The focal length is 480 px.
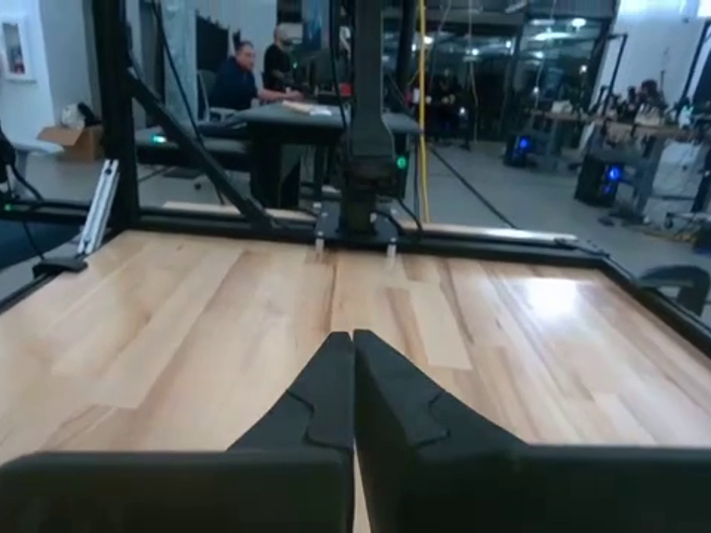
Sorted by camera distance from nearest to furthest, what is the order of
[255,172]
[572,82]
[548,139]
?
[255,172] < [572,82] < [548,139]

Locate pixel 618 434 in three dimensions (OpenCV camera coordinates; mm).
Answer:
(202, 131, 391)

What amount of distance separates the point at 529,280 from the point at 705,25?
5.770m

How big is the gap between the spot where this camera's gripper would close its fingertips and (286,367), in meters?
0.328

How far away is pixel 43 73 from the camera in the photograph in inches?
193.31

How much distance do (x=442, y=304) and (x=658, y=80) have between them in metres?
5.936

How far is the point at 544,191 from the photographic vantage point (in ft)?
18.432

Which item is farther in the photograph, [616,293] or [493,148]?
[493,148]

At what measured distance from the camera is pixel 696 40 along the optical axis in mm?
5032

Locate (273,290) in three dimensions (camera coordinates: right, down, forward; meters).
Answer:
(-0.100, 0.030, 0.570)

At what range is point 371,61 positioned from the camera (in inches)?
26.78

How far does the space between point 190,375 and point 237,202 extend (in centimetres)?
37.2

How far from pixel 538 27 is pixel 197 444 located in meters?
6.575

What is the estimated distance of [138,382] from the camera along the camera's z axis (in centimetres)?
37.9

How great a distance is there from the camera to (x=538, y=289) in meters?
0.657

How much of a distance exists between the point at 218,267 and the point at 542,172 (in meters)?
6.622

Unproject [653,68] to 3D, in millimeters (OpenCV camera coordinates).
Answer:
(3094, -2064, 5327)

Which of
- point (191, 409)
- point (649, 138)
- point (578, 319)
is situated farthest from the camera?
point (649, 138)

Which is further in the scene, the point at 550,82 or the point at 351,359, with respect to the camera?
the point at 550,82

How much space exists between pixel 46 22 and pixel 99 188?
5667 millimetres

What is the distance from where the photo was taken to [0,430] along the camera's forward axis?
31.0cm

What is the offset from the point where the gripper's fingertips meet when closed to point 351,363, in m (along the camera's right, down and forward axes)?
(0.000, -0.002, -0.024)

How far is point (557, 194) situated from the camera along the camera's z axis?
18.342 ft

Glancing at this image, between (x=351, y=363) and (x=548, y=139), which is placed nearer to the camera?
(x=351, y=363)

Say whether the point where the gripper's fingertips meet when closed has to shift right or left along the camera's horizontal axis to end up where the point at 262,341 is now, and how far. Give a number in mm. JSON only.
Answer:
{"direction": "left", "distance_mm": 90}

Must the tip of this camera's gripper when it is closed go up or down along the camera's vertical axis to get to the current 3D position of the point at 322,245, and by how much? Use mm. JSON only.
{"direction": "up", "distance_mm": 51}

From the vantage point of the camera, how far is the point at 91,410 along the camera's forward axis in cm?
34.1
